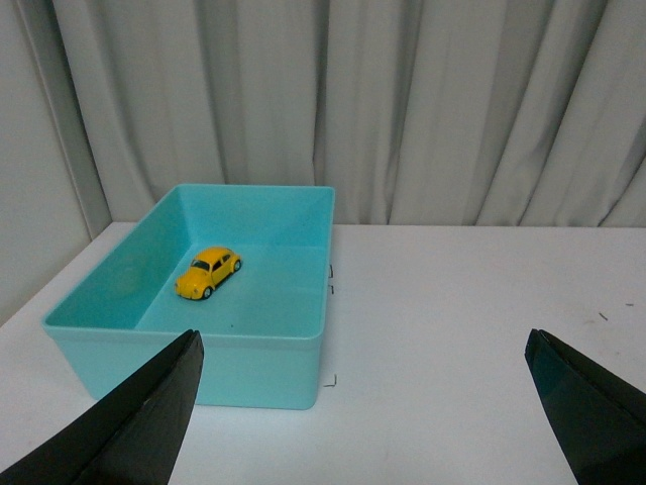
<question>Tell me if the spot at pixel column 550, row 184 is farther away than the teal bin seen at column 256, row 371.
(1) Yes
(2) No</question>
<answer>1</answer>
<question>Tell me if the spot at pixel column 105, row 318 is farther away than the spot at pixel column 543, row 206.
(1) Yes
(2) No</question>
<answer>2</answer>
<question>Tell me if the spot at pixel column 583, row 424 is farther away than the spot at pixel column 256, row 437.
(1) Yes
(2) No</question>
<answer>2</answer>
<question>Tell me if the spot at pixel column 305, row 352 is farther away than the spot at pixel column 295, row 138.
(1) Yes
(2) No</question>
<answer>2</answer>
